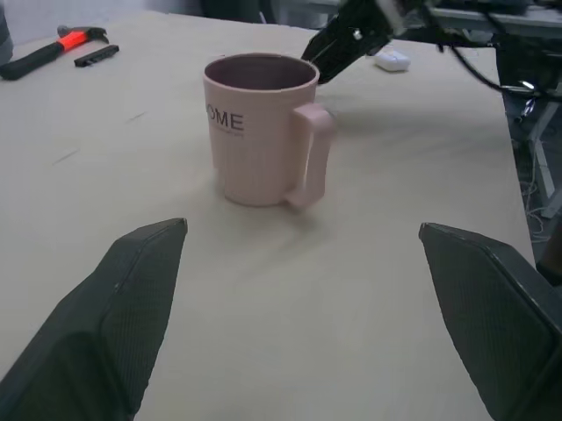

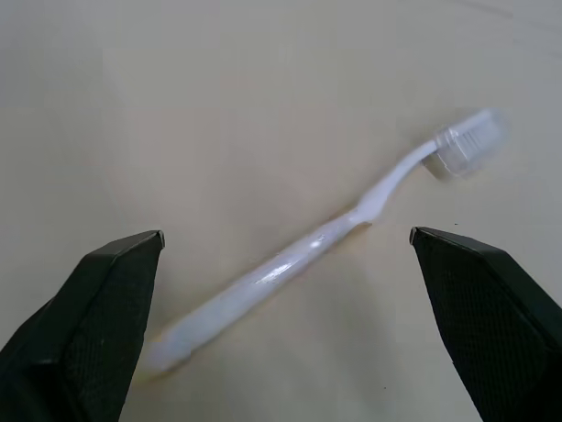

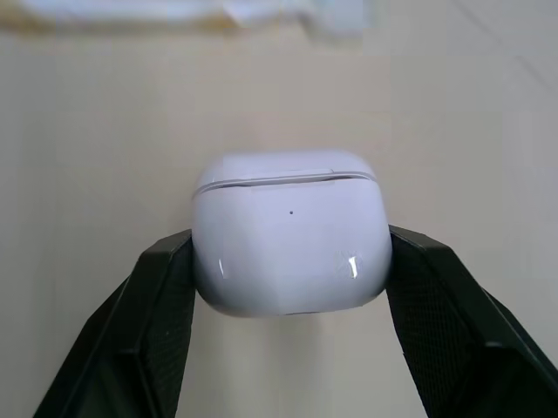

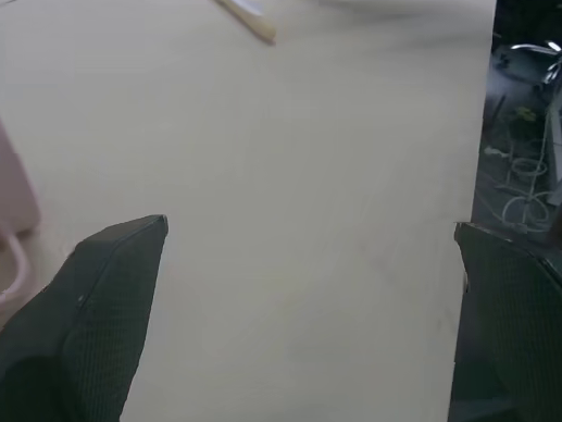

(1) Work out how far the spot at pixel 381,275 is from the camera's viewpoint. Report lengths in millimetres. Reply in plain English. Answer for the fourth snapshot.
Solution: Somewhere near 198 mm.
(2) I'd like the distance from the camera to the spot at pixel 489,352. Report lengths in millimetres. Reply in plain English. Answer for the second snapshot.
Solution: 68 mm.
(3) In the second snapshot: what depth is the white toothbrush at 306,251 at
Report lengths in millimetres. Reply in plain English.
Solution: 138 mm or so.
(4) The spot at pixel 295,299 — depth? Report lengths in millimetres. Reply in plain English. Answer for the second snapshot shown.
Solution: About 134 mm from the camera.
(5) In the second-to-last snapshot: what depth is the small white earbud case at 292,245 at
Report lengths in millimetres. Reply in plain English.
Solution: 78 mm.
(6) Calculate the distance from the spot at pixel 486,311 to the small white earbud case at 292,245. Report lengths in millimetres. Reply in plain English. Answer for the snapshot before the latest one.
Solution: I get 39 mm.
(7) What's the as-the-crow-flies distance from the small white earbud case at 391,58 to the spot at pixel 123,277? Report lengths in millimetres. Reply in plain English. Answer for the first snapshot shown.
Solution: 515 mm or so.
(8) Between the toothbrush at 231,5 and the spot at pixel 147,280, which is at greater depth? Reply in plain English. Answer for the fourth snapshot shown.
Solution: The toothbrush at 231,5, I'd say.
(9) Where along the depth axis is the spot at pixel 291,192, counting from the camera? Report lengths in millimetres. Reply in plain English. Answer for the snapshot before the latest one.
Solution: I'd say 82 mm.
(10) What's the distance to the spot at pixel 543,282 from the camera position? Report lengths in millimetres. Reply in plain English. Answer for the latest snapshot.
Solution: The depth is 70 mm.
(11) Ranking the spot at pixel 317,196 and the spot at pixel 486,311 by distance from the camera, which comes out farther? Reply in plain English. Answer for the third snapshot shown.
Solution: That would be the spot at pixel 317,196.
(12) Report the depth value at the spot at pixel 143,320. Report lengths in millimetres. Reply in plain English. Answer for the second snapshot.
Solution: The depth is 86 mm.
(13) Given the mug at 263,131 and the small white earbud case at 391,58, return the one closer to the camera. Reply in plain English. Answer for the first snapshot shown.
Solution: The mug is in front.
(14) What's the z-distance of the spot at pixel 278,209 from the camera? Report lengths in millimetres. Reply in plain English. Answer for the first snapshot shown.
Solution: The camera is 266 mm from the spot at pixel 278,209.
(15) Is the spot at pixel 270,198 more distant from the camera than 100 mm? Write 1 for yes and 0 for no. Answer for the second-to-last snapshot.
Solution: 0
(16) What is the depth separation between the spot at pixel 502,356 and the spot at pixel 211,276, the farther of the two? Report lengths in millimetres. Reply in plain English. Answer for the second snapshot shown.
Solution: Approximately 70 mm.
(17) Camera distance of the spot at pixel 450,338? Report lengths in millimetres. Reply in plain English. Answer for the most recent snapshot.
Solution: Roughly 181 mm from the viewpoint.
